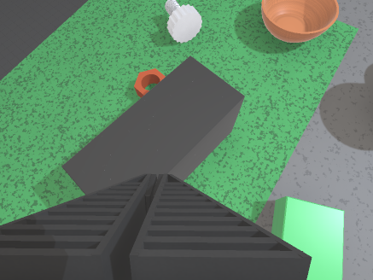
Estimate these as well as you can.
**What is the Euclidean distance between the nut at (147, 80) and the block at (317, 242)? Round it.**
0.27 meters

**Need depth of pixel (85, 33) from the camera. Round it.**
0.36 meters

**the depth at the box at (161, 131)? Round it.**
0.20 meters

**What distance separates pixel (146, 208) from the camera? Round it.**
0.09 meters

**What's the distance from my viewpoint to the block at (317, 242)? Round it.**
0.21 meters

